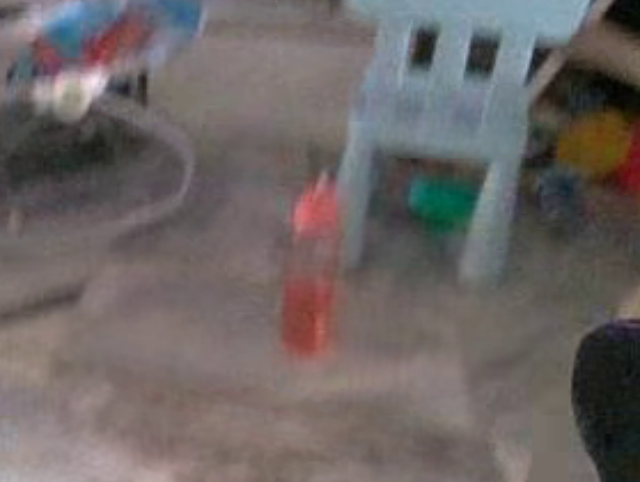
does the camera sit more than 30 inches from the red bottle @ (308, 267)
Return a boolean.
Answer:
True
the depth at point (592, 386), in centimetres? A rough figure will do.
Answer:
That's 10 centimetres.
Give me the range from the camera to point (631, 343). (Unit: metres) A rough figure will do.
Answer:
Its depth is about 0.10 metres.
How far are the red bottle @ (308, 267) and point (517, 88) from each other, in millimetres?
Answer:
About 426 millimetres apart.
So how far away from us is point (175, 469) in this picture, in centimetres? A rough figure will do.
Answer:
Depth: 117 centimetres.
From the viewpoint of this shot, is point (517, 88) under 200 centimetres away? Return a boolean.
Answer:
True
